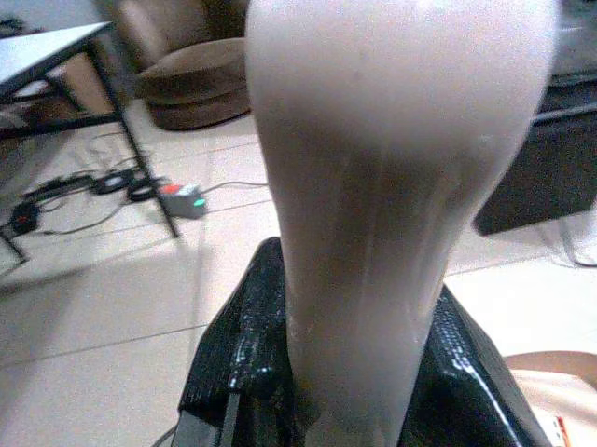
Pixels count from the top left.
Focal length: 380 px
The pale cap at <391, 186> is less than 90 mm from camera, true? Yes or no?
Yes

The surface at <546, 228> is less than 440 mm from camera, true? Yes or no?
No

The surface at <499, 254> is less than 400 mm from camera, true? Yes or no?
No

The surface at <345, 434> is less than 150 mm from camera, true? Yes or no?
Yes

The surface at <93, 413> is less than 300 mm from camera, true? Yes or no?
No

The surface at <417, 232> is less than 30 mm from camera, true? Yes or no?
No

